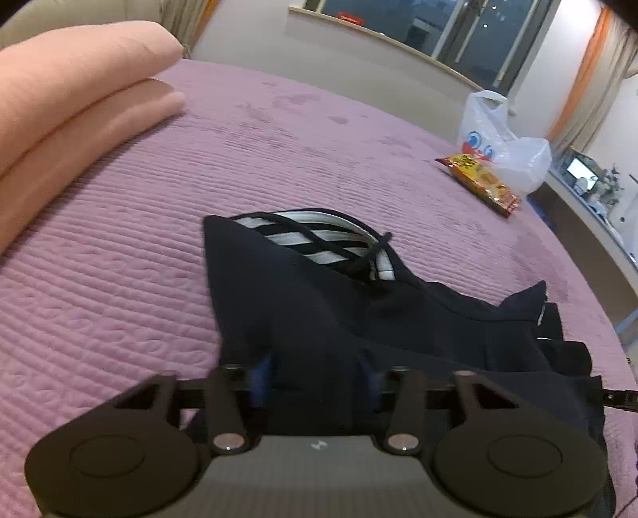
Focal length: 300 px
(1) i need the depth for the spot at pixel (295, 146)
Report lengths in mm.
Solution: Roughly 503 mm.
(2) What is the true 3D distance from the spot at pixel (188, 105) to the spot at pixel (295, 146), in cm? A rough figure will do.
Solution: About 27 cm.
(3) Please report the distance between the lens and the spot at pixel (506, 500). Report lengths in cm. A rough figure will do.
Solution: I'd say 4 cm.
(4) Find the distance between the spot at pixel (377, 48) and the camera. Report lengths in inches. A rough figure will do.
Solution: I'd estimate 54 in.
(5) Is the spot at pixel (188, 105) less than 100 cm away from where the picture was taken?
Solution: Yes
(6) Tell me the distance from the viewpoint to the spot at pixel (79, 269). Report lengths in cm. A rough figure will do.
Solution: The camera is 20 cm from the spot at pixel (79, 269).
